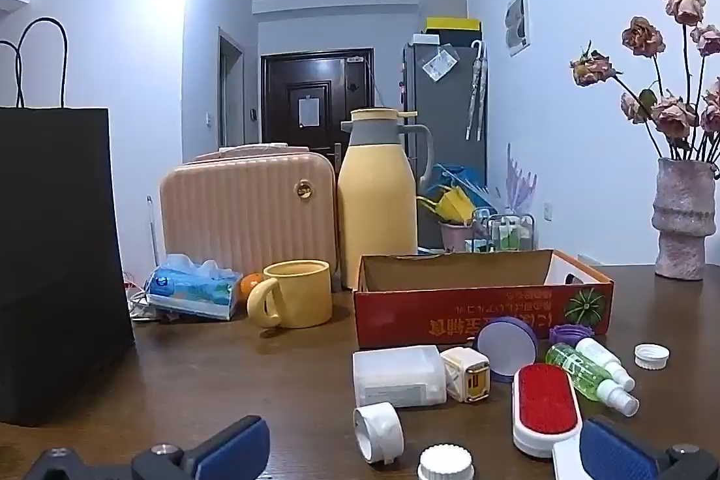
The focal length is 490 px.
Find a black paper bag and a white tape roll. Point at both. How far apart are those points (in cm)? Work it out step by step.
Black paper bag: at (23, 246), depth ~ 37.0 cm
White tape roll: at (379, 431), depth ~ 34.3 cm
Gap across the image ~ 40.6 cm
Depth gap = 37.0 - 34.3 = 2.7 cm
Total distance = sqrt(gap across the image**2 + depth gap**2) = sqrt(40.6**2 + 2.7**2) = 40.7 cm
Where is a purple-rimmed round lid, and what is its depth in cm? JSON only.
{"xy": [505, 340], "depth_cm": 48.2}
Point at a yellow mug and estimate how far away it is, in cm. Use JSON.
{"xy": [291, 296], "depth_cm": 64.3}
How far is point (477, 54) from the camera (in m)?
3.117
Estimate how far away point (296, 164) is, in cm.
75.3
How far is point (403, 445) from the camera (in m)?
0.353
